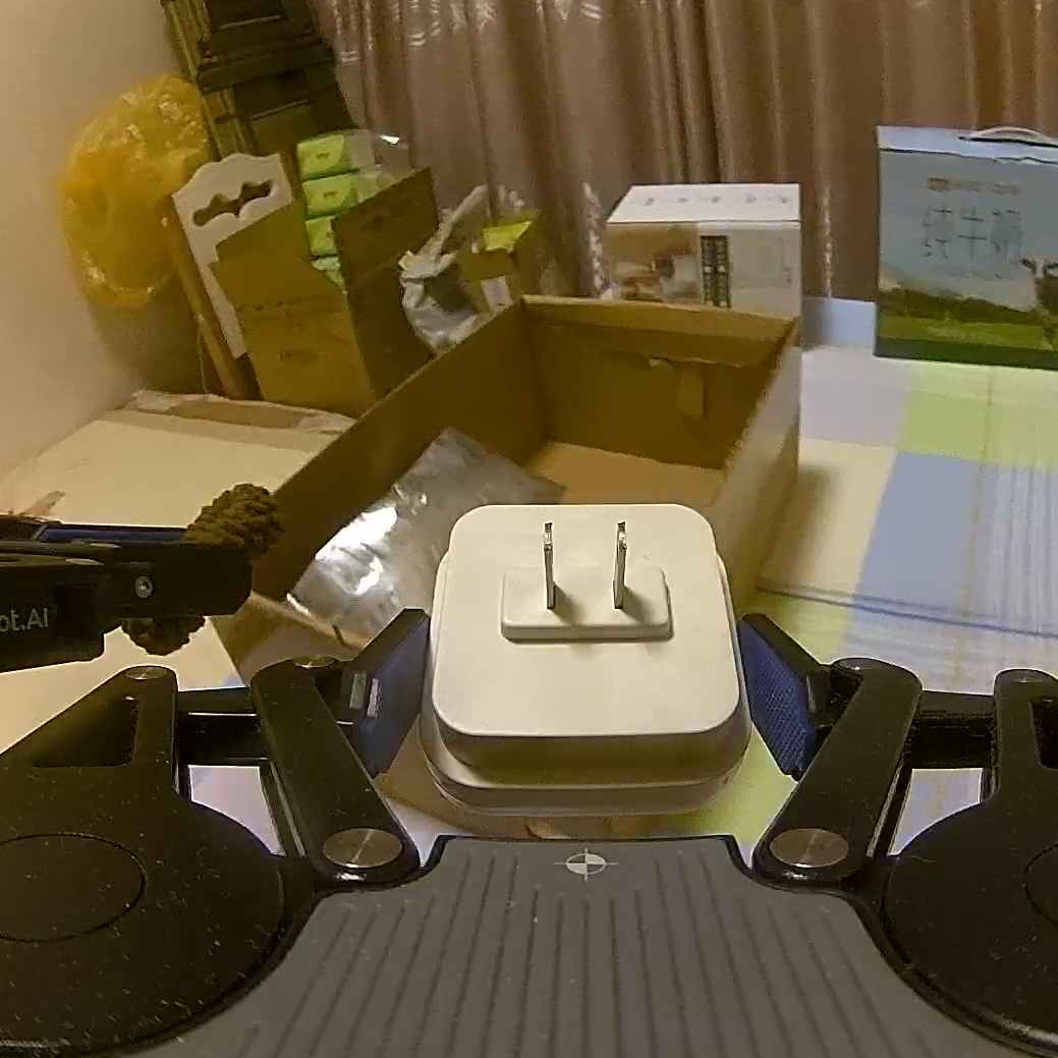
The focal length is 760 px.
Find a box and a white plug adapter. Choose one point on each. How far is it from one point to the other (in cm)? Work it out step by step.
Box: at (750, 445), depth: about 37.4 cm
White plug adapter: at (582, 659), depth: about 11.6 cm
Difference in the image plane: about 9.0 cm
Depth difference = 37.4 - 11.6 = 25.8 cm
Distance = sqrt(difference in the image plane^2 + depth difference^2) = sqrt(9.0^2 + 25.8^2) = 27.3 cm
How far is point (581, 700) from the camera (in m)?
0.110
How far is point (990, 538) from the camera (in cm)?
46.1
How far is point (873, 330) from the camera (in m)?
0.736
